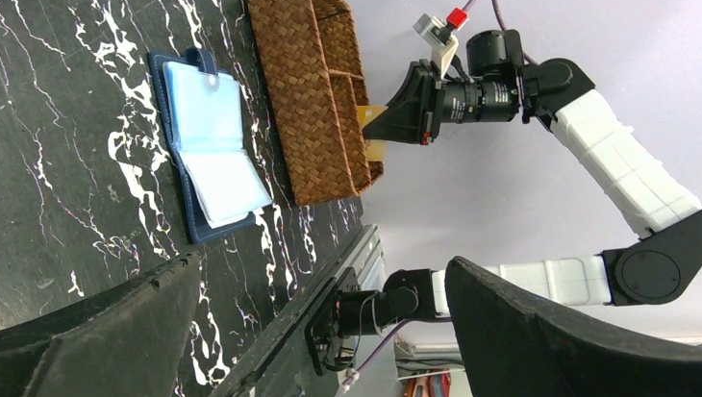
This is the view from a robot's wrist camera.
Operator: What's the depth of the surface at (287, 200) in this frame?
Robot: 50.9 centimetres
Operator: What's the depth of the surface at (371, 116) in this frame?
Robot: 60.9 centimetres
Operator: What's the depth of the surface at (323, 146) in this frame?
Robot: 49.2 centimetres
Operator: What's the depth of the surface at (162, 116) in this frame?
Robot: 32.2 centimetres
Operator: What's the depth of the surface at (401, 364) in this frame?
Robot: 87.2 centimetres
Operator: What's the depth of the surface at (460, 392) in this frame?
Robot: 84.2 centimetres
